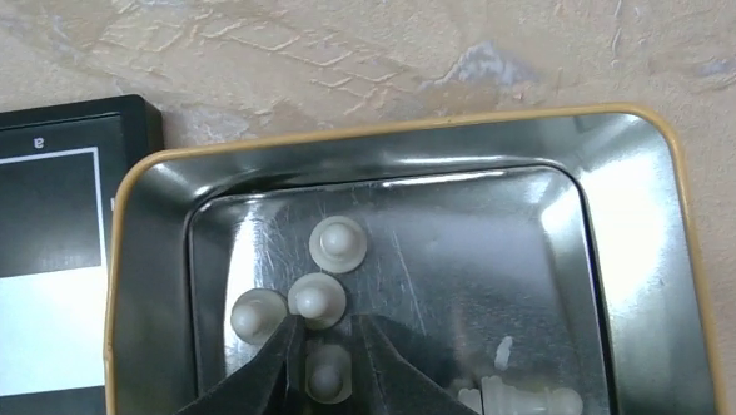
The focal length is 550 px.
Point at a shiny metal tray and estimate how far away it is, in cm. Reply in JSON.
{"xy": [516, 210], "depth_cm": 15.2}
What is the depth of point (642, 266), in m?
0.121
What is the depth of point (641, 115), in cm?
10.5
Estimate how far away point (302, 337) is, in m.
0.130
